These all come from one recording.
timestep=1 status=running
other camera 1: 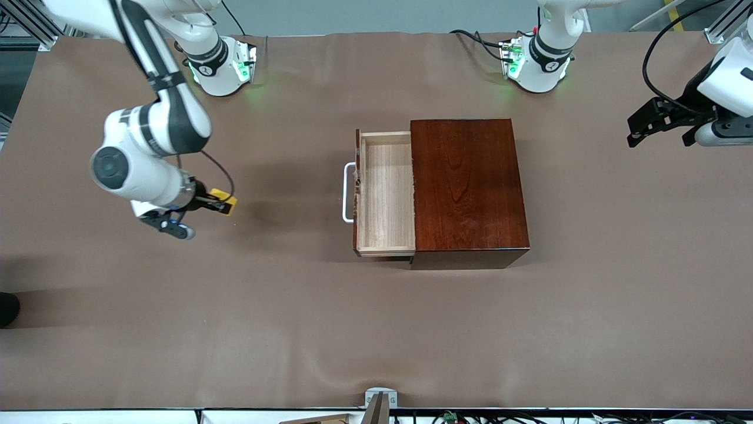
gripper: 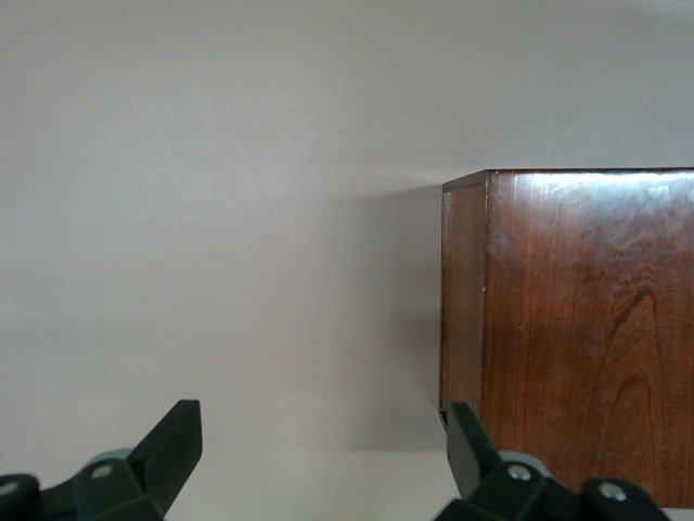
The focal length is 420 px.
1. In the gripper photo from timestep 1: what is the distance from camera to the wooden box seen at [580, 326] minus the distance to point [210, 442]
approx. -248 mm
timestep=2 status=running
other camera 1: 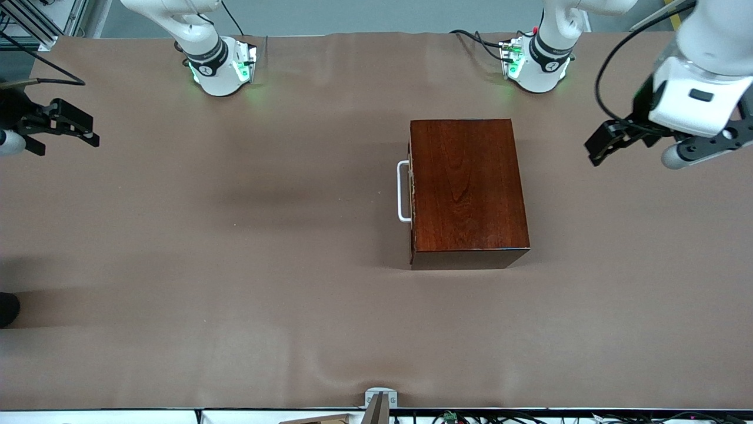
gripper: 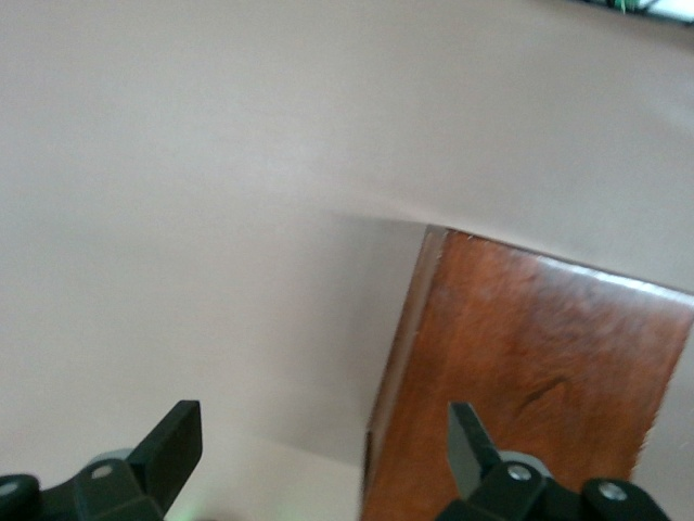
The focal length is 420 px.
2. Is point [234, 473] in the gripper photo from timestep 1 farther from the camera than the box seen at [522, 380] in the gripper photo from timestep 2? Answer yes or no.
yes
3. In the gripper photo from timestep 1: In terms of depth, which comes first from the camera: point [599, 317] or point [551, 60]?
point [599, 317]
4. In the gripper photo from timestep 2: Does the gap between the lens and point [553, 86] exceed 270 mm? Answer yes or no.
yes
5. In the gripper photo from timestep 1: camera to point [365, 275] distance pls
approx. 616 mm
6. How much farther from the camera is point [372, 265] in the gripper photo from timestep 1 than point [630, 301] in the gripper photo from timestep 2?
204 mm
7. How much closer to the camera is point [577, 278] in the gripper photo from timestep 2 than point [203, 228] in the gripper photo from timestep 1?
200 mm
